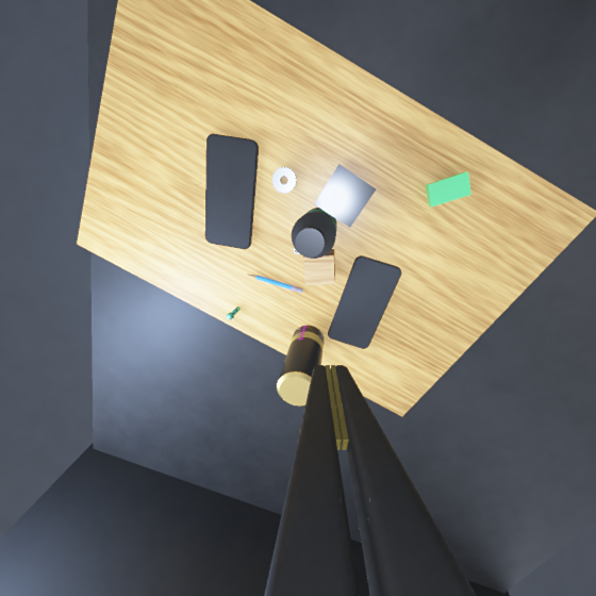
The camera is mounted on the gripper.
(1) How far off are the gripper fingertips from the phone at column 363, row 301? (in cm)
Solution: 30 centimeters
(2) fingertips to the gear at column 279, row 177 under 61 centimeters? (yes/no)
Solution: yes
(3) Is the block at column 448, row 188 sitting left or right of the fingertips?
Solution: right
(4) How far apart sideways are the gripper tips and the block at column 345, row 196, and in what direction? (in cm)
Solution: 5 centimeters right
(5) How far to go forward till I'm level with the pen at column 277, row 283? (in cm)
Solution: 28 centimeters
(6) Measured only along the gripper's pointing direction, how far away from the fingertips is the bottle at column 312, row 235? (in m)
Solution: 0.17 meters
